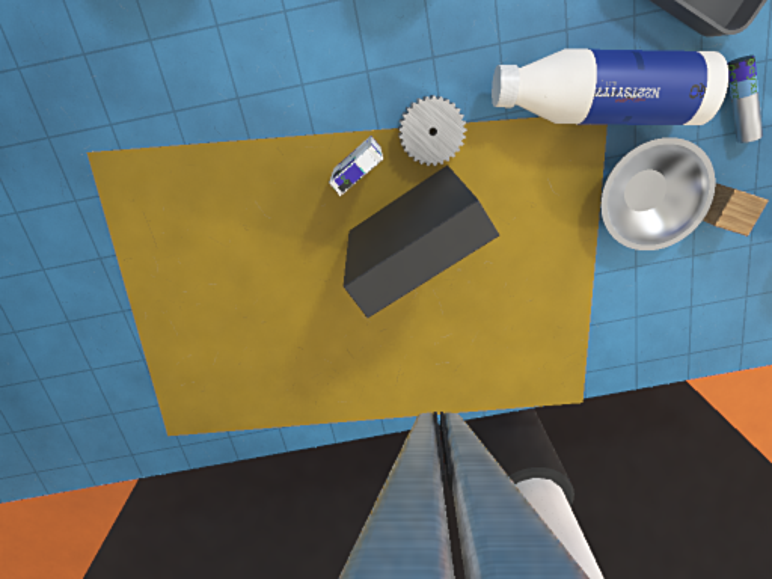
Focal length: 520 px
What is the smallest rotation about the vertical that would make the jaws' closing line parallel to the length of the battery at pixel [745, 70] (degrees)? 70
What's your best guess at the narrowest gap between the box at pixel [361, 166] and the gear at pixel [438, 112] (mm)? 17
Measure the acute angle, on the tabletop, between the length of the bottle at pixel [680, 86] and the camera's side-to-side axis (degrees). 1
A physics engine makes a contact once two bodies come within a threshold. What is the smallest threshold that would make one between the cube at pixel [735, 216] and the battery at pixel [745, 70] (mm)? 35
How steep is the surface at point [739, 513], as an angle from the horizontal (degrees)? 90
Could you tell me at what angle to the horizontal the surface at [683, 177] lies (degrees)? 35
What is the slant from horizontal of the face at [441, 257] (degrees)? 0
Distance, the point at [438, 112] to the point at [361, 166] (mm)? 84
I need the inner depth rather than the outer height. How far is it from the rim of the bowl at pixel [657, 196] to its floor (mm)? 21
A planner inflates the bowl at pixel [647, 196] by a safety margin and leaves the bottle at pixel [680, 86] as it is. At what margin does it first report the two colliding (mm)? 10
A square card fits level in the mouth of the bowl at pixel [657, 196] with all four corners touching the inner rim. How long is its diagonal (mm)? 85
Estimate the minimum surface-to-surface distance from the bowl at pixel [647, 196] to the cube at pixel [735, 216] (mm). 7
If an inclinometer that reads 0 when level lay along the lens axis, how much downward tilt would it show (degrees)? 67
